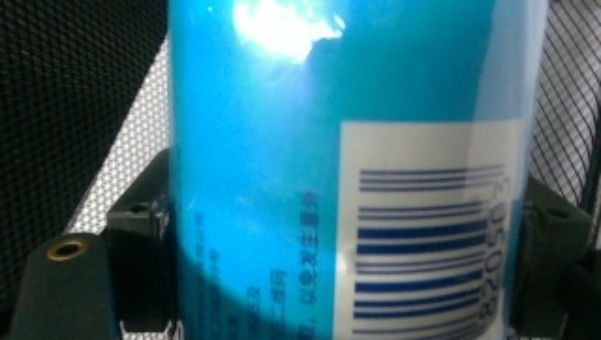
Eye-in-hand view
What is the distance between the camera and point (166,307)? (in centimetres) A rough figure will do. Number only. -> 8
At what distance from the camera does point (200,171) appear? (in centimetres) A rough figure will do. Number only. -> 6
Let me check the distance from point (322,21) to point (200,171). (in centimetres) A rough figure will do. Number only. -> 3
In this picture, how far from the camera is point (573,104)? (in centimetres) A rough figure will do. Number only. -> 17
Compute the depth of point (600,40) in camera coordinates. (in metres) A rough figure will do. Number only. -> 0.17
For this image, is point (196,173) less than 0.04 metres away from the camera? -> nope
